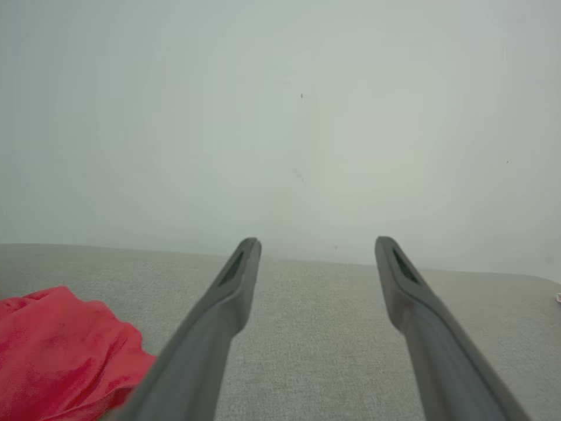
Give me the depth of the point at 114,60. [meters] No need to be exact. 0.54 m
Is the distance from the camera to the point at 220,347 greater than the distance to the point at 288,304? No
Of the point at 384,338 and the point at 106,66, which lies nearer to the camera? The point at 384,338
How much distance separates the camera from the point at 346,74? [meters] No need to be exact. 0.58 m
What distance separates the point at 106,66 from the point at 384,338? [meters] No need to be exact. 0.62 m
How far is the point at 513,72 from me, looking through this camera? [meters] No need to be exact. 0.60 m
